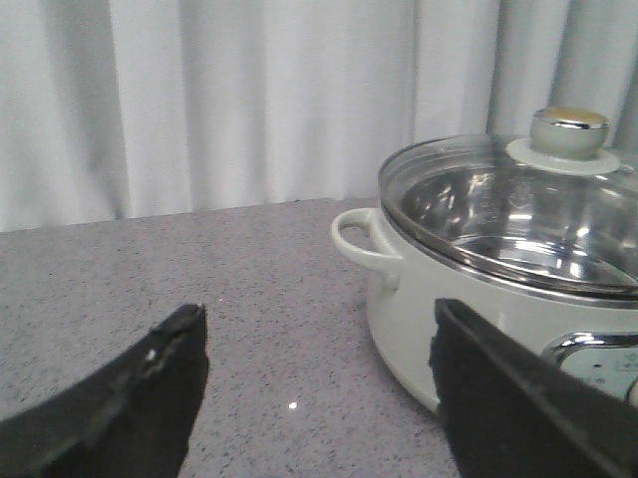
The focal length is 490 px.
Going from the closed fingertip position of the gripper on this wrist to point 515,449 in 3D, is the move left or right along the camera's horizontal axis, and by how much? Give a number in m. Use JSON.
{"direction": "right", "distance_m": 0.031}

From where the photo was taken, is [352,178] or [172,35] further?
[352,178]

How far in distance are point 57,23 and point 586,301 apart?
0.576 metres

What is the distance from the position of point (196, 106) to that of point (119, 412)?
1.919 feet

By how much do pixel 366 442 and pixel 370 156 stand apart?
399 millimetres

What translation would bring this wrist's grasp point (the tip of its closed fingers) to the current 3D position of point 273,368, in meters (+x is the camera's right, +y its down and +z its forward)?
(-0.037, 0.090, 0.289)

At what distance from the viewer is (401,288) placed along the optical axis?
0.335m

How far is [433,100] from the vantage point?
64.8 cm

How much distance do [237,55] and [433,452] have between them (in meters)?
0.484

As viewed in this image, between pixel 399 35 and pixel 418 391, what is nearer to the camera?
pixel 418 391

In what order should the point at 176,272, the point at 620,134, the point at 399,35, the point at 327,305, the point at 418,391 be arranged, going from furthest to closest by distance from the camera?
the point at 620,134, the point at 399,35, the point at 176,272, the point at 327,305, the point at 418,391

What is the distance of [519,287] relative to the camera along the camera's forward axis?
0.894ft

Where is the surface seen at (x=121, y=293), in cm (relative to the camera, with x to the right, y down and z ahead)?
(-20.1, 7.5, 50.0)

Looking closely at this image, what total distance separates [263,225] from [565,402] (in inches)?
22.37

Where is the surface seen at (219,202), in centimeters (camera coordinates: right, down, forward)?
(-13.8, -2.3, 68.0)

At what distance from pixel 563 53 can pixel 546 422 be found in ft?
2.362

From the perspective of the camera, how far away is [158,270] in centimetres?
53.7

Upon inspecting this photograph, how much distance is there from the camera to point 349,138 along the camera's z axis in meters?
0.643

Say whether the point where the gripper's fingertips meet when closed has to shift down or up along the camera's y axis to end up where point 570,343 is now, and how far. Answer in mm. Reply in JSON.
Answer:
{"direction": "down", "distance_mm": 34}

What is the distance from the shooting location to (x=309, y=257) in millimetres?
560

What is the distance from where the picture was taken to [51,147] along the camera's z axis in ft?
1.988

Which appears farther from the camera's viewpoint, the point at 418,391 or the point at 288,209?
the point at 288,209

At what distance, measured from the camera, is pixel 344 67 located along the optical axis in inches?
23.81

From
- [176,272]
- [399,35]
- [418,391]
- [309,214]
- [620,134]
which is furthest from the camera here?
[620,134]

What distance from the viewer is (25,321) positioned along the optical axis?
460 millimetres

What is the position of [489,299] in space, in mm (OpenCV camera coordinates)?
(98, 46, 284)

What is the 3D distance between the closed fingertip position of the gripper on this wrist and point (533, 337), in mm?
203
